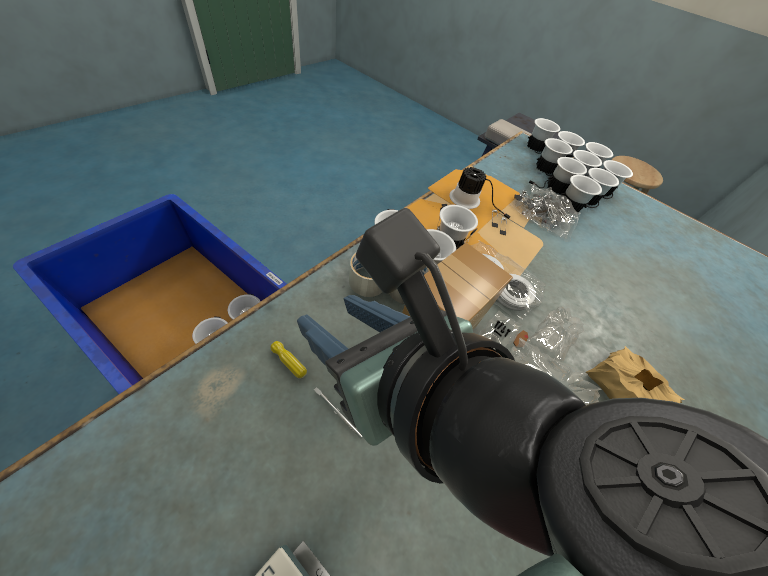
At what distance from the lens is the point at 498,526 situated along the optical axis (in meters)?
0.111

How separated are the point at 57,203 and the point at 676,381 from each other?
8.567 feet

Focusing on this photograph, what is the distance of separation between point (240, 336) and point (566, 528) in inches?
23.12

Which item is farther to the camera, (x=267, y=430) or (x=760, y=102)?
(x=760, y=102)

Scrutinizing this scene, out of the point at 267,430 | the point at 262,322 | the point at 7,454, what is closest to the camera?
the point at 267,430

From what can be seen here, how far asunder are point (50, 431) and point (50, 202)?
126.7cm

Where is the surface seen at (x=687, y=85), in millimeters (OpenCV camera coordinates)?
(1709, -1140, 1789)

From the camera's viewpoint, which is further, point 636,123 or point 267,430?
point 636,123

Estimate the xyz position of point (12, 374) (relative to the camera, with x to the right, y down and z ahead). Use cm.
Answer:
(-136.8, 31.9, 117.0)

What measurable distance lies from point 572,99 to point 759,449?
9.051ft

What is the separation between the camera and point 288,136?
234.2cm

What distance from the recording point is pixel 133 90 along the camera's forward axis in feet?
7.392

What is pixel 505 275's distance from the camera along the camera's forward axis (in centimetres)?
52.2

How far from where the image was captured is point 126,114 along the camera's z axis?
7.305ft

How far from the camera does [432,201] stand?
2.904ft

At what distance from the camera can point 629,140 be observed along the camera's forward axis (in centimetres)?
209.0

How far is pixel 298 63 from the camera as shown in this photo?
2.920 metres

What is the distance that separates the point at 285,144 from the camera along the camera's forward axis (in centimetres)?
227.6

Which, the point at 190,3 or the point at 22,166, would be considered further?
the point at 190,3

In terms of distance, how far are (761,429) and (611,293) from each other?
0.350 metres

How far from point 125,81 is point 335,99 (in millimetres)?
1499

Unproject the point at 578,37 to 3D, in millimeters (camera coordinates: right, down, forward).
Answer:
(1214, -1563, 1982)

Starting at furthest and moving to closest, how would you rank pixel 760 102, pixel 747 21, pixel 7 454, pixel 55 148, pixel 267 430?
pixel 55 148
pixel 760 102
pixel 747 21
pixel 7 454
pixel 267 430
